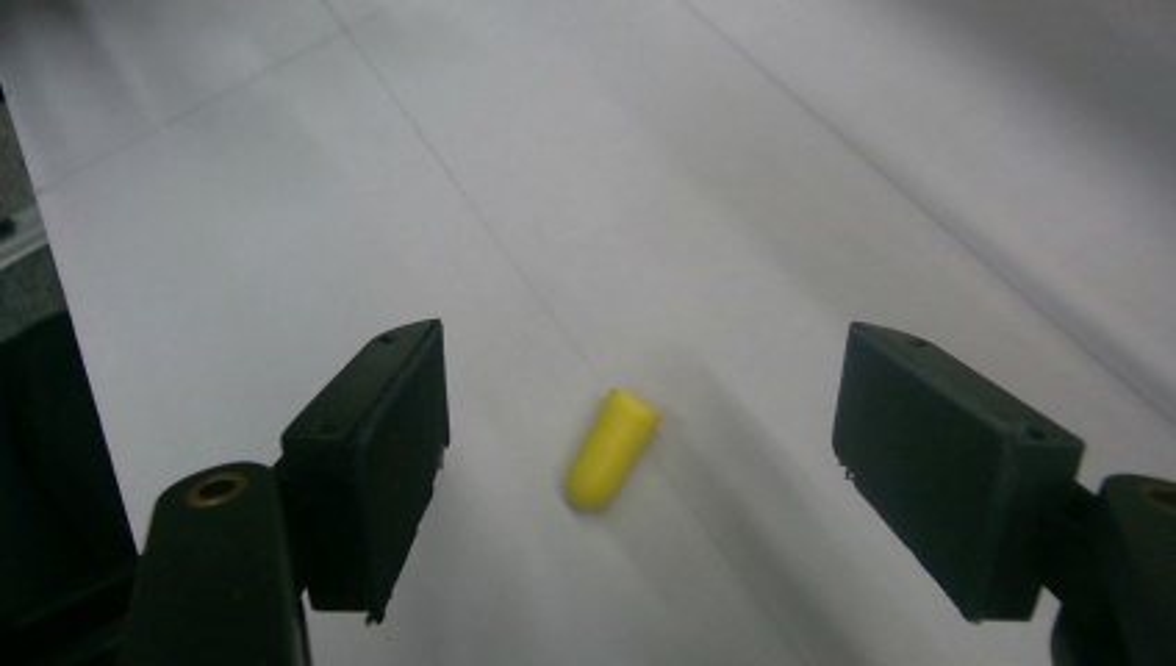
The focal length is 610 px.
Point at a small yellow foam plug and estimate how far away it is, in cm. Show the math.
Position in the image: (625, 420)
Opposite edges: (581, 509), (638, 401)
Size in the image = √((638 − 581)² + (509 − 401)²) = 122 px
True size ≈ 2.5 cm
Depth = focal length × true size / size in the image = 610 × 2.5 / 122 = 12.5 cm
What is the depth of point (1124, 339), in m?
0.133
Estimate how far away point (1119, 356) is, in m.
0.132
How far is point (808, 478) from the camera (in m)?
0.129
